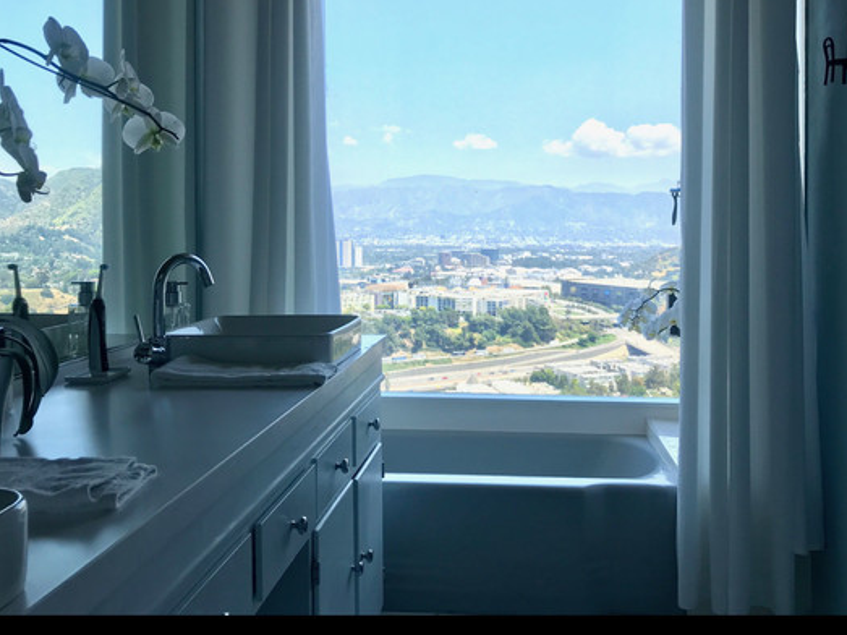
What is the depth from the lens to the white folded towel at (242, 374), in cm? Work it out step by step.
Opposite edges: (151, 373), (335, 373)
Actual span across the view ≈ 36.2 cm
Span in the image = 335 − 151 = 184 px
Focal length ≈ 700 px
Distance from the camera = focal length × actual span / span in the image = 700 × 36.2 / 184 = 137.7 cm
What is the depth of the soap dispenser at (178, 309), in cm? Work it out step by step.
Opposite edges: (175, 280), (177, 329)
Actual span across the view ≈ 13.3 cm
Span in the image = √((177 − 175)² + (329 − 280)²) = 49 px
Distance from the camera = focal length × actual span / span in the image = 700 × 13.3 / 49 = 190.0 cm
